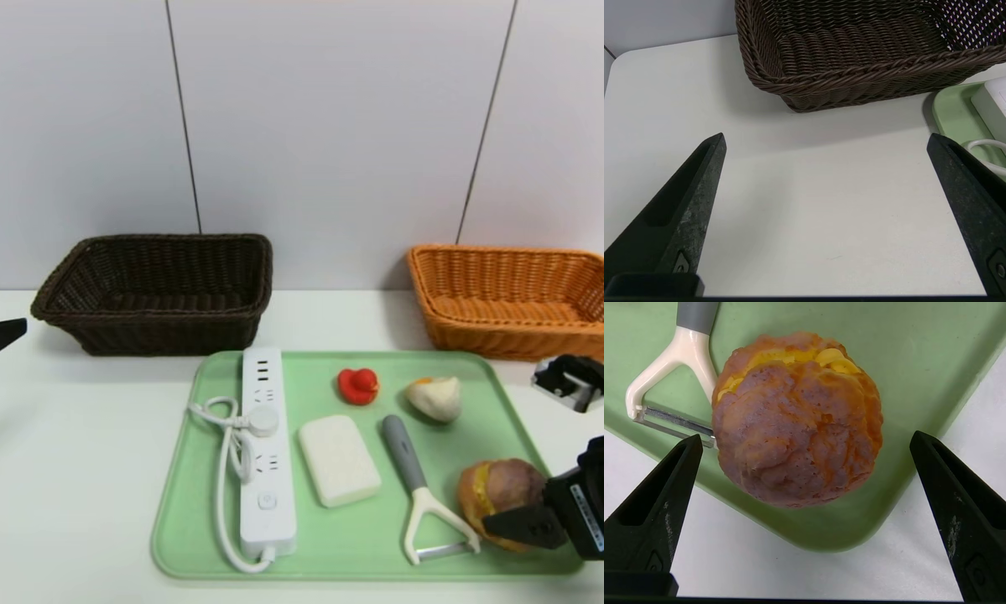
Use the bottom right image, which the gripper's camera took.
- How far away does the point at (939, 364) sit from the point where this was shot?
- The camera is 0.138m from the point at (939, 364).
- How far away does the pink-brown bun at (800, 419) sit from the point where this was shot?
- The camera is 0.093m from the pink-brown bun at (800, 419).
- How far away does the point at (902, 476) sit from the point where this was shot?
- The camera is 0.145m from the point at (902, 476).
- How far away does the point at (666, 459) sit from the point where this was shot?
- The camera is 0.101m from the point at (666, 459).
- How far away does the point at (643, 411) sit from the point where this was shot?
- The camera is 0.159m from the point at (643, 411).
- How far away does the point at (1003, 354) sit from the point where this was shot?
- The camera is 0.136m from the point at (1003, 354).
